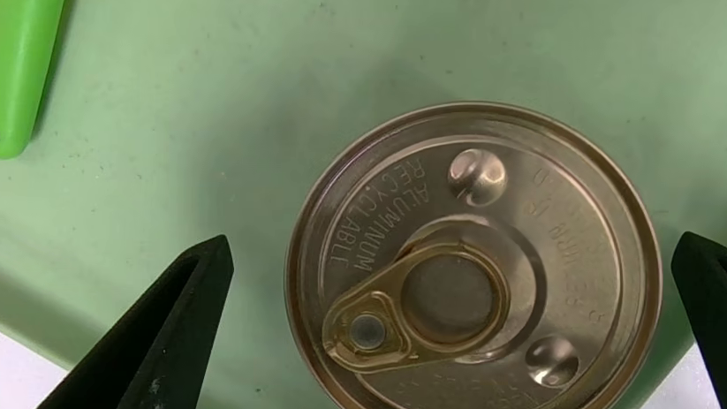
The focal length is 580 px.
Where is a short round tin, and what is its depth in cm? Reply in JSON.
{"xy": [475, 268], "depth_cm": 10.6}
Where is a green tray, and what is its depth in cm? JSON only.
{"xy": [726, 68], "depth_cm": 12.6}
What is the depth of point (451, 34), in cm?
13.0
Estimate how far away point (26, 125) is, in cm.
13.7
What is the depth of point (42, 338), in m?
0.15
